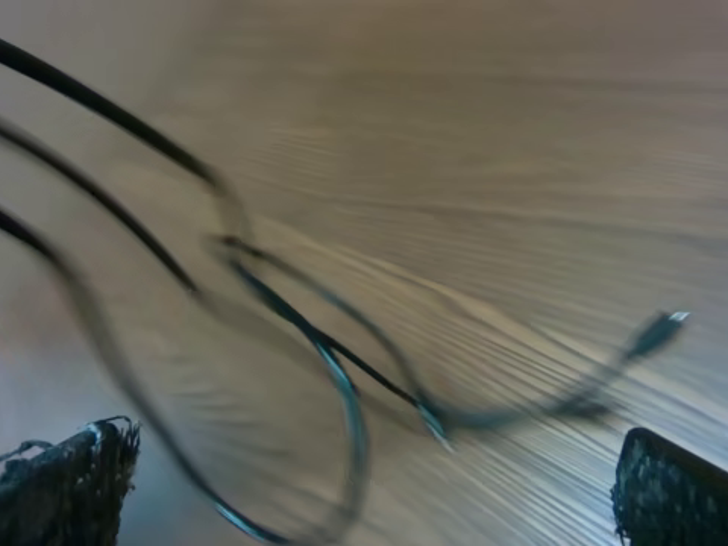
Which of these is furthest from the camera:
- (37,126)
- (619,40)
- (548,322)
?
(37,126)

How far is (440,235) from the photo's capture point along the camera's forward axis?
39.8 centimetres

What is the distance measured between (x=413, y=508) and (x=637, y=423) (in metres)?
0.143

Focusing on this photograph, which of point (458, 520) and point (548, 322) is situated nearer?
point (458, 520)

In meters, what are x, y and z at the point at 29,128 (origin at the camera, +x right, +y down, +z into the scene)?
(-0.502, -0.218, 0.751)

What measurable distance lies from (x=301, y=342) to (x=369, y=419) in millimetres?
101

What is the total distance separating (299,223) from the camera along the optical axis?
498 millimetres

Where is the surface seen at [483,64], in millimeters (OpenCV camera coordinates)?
(115, -202, 470)

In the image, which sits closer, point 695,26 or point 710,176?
point 710,176

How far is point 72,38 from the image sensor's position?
2.476 ft

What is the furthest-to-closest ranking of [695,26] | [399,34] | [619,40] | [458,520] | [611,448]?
[399,34]
[619,40]
[695,26]
[458,520]
[611,448]

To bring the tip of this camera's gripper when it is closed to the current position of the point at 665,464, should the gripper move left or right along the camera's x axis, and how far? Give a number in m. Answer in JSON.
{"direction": "right", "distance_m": 0.046}

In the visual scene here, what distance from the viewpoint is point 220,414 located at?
1.413ft

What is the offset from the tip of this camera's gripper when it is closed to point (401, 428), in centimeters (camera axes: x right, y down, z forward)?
(2.2, 7.2, 24.3)

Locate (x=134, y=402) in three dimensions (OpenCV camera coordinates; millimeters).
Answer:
(-230, 130, 501)

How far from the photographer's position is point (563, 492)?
26.9cm

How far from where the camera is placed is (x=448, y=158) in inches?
17.11

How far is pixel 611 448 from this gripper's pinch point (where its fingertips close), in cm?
22.7

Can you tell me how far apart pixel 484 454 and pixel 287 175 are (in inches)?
14.45

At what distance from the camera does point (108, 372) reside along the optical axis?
54.9cm

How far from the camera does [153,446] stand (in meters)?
0.456

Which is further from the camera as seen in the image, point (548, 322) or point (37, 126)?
point (37, 126)

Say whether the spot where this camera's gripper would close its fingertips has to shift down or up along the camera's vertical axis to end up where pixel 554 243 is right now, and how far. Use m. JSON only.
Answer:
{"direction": "up", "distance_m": 0.055}

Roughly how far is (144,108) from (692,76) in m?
0.809

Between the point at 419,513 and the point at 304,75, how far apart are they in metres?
0.537

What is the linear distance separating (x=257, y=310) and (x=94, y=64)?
580 mm

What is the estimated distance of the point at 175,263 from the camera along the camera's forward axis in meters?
0.583
